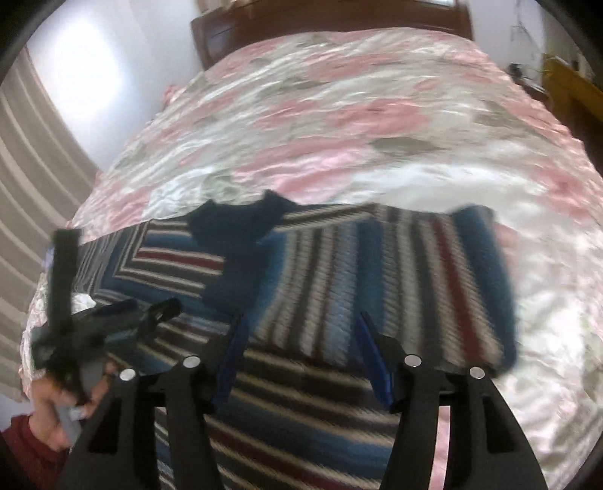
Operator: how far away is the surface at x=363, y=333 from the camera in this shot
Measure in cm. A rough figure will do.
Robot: 10 cm
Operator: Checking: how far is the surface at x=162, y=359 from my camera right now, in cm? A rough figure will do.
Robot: 23 cm
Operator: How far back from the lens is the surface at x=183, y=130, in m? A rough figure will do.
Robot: 0.62 m
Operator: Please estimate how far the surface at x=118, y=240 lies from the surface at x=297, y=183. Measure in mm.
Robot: 399 mm
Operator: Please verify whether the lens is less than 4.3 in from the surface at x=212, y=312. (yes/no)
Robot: no
